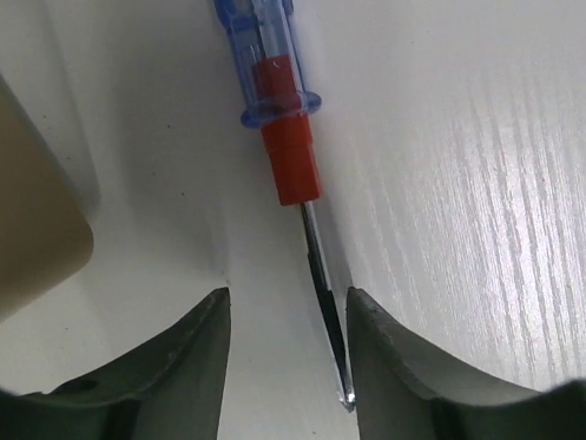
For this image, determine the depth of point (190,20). That's 5.9 in.
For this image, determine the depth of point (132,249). That's 6.4 in.
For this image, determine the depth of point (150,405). That's 2.6 in.
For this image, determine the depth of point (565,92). That's 5.5 in.
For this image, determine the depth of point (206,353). That's 4.3 in.
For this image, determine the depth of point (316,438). That's 6.4 in.
